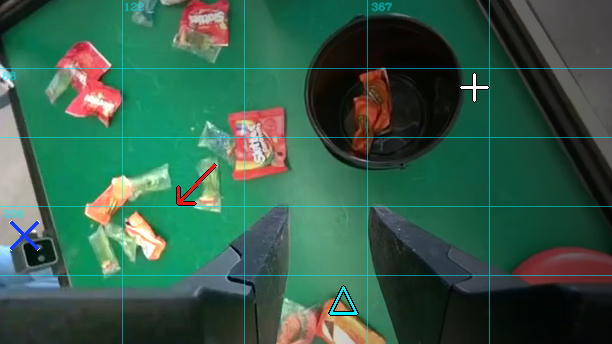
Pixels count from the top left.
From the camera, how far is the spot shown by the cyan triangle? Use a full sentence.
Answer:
The camera sees the spot shown by the cyan triangle at a depth of 407 millimeters.
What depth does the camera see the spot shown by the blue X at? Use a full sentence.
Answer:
The camera sees the spot shown by the blue X at a depth of 490 millimeters.
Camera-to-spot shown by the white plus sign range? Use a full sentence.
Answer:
From where the picture was taken, the spot shown by the white plus sign is about 387 millimeters away.
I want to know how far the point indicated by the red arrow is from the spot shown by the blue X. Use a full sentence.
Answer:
The distance from the point indicated by the red arrow to the spot shown by the blue X is 252 millimeters.
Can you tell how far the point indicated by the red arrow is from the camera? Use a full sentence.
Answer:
The point indicated by the red arrow appears at a camera distance of 471 millimeters.
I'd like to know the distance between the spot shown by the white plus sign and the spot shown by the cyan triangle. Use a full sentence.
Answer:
The 3D distance between the spot shown by the white plus sign and the spot shown by the cyan triangle comes to 311 millimeters.
